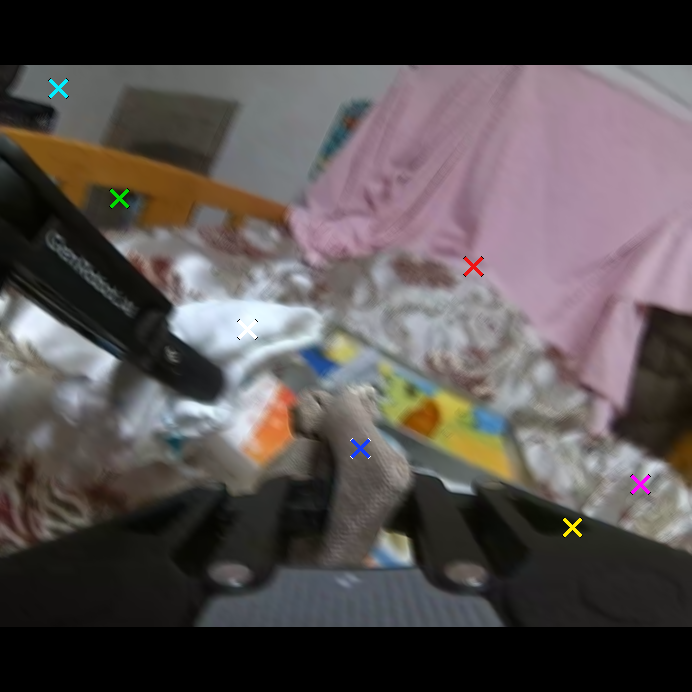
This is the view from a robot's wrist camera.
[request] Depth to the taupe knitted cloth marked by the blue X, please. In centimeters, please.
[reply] Roughly 9.8 centimeters from the viewpoint.
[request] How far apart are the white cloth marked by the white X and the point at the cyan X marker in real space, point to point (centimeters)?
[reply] 236.0 centimeters
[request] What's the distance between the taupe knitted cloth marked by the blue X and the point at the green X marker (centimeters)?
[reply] Around 202.4 centimeters, point to point.
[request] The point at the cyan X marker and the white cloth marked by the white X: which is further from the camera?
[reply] I'd go with the point at the cyan X marker.
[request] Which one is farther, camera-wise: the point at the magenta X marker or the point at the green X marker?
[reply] The point at the green X marker sits farther back.
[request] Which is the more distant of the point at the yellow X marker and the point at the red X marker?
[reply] The point at the red X marker is further away.
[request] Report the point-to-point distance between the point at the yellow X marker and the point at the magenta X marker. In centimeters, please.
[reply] Roughly 64.1 centimeters.
